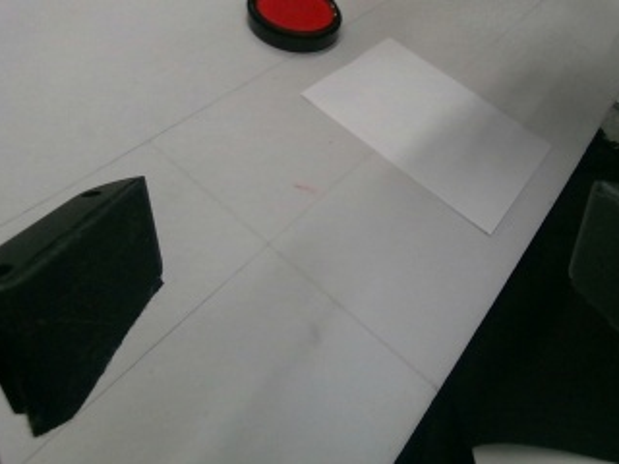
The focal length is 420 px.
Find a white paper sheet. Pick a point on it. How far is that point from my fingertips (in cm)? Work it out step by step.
Where the fingertips would meet: pixel (355, 213), depth ≈ 10.8 cm
White paper sheet: pixel (440, 132), depth ≈ 28.3 cm
Forward = object depth − fingertip depth = 28.3 − 10.8 = 17.5 cm
Right of the fingertips ≈ 6.5 cm
Down from the fingertips ≈ -6.3 cm
Straight-line distance = √(forward² + right² + down²) = √(17.5² + 6.5² + (-6.3)²) = 19.7 cm
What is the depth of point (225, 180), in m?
0.230
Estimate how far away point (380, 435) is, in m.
0.179
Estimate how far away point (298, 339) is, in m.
0.193
